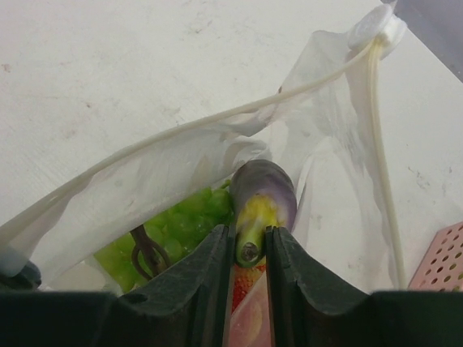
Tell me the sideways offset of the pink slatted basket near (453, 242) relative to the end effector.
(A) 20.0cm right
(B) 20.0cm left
(A) 20.0cm right
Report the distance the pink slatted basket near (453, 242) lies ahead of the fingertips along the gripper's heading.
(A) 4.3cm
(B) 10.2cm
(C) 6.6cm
(B) 10.2cm
